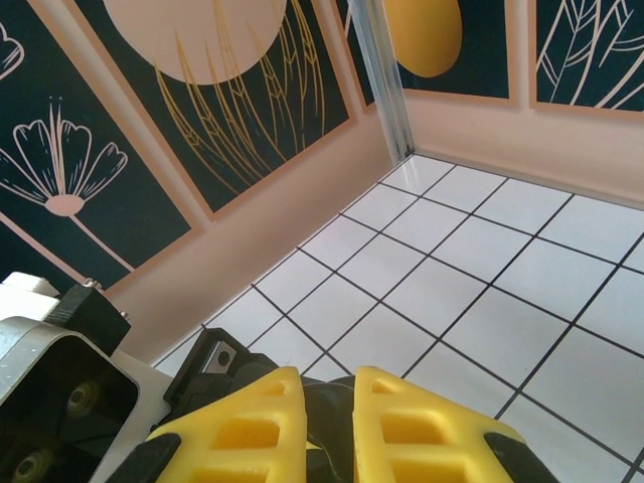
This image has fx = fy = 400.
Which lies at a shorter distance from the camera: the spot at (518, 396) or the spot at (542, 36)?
The spot at (518, 396).
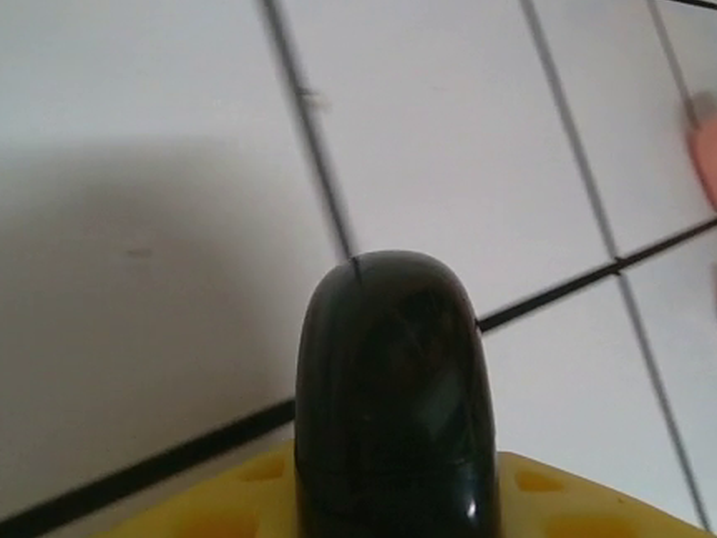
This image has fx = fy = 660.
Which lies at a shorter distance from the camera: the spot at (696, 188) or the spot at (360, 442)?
The spot at (360, 442).
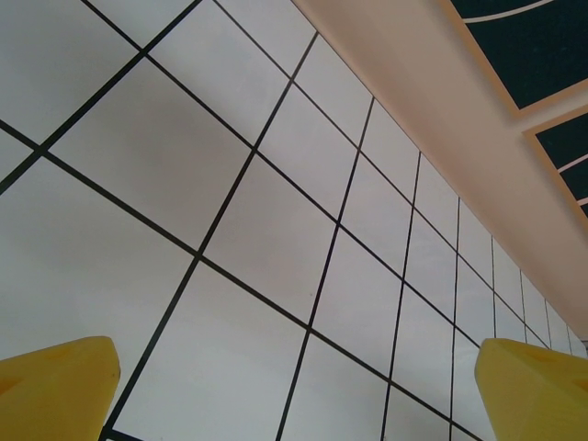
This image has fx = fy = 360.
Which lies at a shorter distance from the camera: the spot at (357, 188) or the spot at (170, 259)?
The spot at (170, 259).
